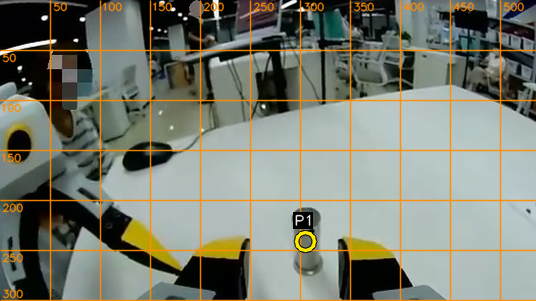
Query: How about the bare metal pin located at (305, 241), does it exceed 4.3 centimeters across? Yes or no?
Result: no
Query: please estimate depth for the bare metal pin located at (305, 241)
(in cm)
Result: 13.4
